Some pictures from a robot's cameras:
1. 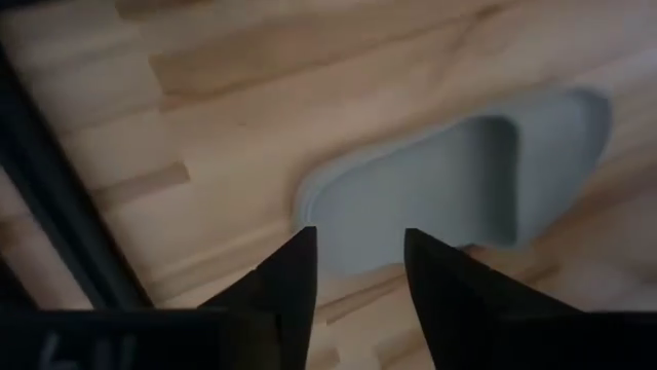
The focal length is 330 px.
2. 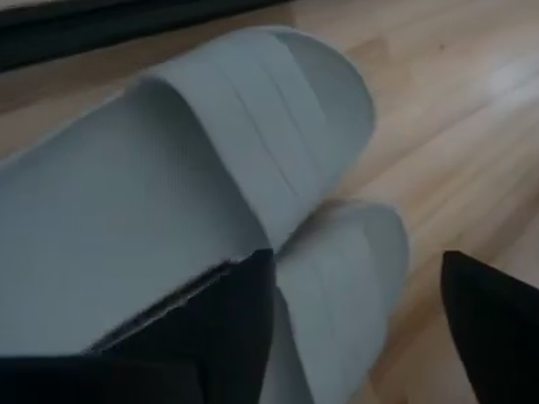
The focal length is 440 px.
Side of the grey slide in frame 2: left.
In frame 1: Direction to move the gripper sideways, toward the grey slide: right.
